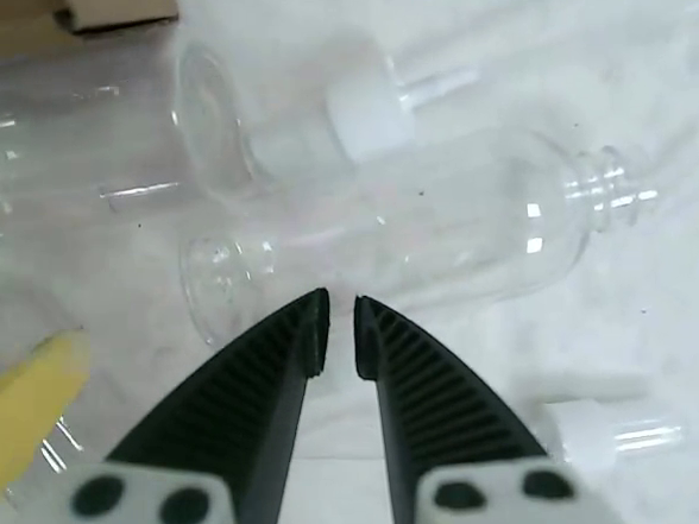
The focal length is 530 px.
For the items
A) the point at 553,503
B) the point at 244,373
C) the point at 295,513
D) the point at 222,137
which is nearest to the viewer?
the point at 553,503

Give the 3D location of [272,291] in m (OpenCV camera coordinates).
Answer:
(-0.024, 0.009, 0.167)

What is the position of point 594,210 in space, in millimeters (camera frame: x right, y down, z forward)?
(70, -15, 150)

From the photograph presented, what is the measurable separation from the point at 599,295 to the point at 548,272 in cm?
1.8

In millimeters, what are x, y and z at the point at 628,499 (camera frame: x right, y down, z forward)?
(103, 88, 197)

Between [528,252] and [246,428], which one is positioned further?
[528,252]

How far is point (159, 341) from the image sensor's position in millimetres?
176

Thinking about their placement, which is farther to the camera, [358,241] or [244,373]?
[358,241]

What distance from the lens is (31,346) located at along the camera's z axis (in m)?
0.178

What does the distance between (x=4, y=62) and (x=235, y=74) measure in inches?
2.34

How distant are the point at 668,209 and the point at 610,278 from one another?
0.025m

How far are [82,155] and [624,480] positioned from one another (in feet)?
0.687

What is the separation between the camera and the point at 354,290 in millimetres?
165

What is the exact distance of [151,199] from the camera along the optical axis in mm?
156

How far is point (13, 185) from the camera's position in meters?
0.156

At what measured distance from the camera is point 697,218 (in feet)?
0.490

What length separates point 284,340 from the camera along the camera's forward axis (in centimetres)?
12.1

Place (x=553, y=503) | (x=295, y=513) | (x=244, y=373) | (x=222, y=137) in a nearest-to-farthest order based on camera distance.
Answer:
(x=553, y=503) → (x=244, y=373) → (x=222, y=137) → (x=295, y=513)

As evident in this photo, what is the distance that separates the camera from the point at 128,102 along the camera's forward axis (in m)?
0.144

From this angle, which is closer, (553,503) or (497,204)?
(553,503)

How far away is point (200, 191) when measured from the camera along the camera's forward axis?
0.154 m

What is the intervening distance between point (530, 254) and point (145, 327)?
0.400 ft
